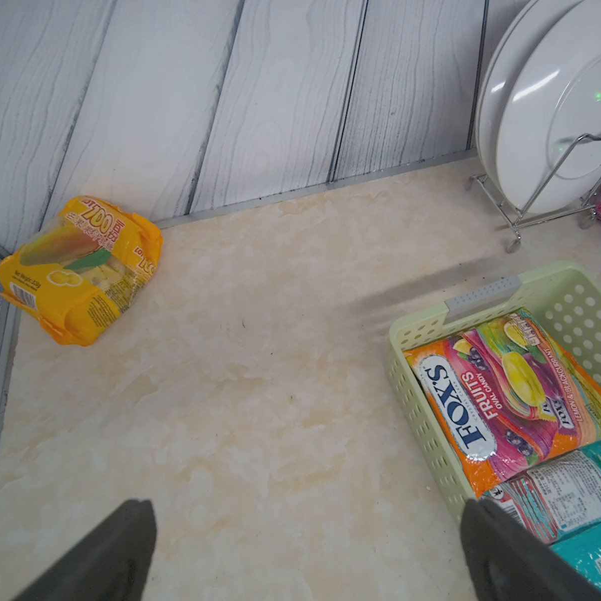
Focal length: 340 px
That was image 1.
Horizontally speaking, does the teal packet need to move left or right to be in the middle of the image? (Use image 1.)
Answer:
left
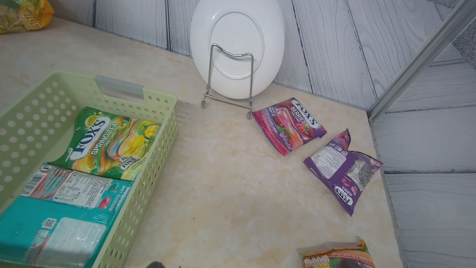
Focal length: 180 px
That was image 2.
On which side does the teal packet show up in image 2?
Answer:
left
